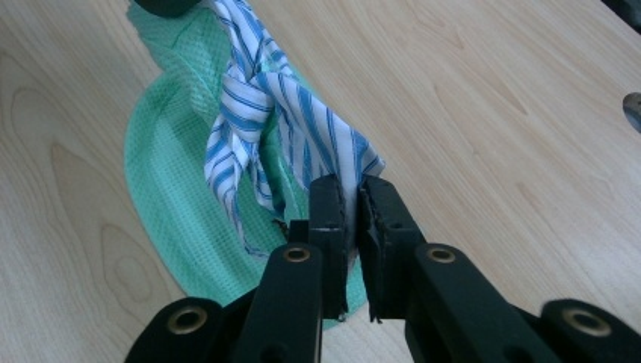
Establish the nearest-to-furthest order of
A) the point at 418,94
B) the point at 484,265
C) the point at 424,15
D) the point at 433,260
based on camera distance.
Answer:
the point at 433,260 < the point at 484,265 < the point at 418,94 < the point at 424,15

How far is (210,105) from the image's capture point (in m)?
0.13

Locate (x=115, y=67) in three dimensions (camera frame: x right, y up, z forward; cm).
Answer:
(-12.7, 7.1, 20.3)

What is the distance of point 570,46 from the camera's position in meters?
0.29

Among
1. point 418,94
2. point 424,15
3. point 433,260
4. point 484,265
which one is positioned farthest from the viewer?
point 424,15

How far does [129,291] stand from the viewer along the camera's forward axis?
0.16 m

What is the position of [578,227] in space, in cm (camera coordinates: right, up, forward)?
(17.2, -3.1, 21.8)

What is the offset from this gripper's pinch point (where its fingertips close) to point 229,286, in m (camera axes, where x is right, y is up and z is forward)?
(-0.054, -0.046, 0.051)

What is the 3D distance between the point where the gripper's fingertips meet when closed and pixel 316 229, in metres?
0.04

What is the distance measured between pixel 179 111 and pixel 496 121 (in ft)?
0.72

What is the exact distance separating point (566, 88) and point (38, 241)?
372 mm

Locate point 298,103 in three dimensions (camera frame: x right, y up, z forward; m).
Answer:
(-0.006, 0.021, 0.089)

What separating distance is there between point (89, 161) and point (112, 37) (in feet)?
0.29

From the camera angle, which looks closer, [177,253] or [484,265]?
[177,253]

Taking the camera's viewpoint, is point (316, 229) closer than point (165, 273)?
Yes

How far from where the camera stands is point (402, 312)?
0.07 metres

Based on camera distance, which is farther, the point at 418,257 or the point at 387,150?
the point at 387,150

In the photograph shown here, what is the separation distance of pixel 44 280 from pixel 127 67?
12.9 cm

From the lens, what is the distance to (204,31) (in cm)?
13.0

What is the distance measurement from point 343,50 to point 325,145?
17.7 cm

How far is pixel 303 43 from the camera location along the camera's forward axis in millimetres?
237

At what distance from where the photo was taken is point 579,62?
0.927 feet

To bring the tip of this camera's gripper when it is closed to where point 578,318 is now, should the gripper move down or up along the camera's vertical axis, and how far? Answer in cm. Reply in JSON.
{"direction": "down", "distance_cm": 1.6}

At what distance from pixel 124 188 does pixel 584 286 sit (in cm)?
27.7

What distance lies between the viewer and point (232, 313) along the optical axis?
59mm

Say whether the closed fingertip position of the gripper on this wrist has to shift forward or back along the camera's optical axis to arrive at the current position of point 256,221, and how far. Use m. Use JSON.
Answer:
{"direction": "forward", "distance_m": 0.061}

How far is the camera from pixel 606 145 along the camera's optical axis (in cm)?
25.0
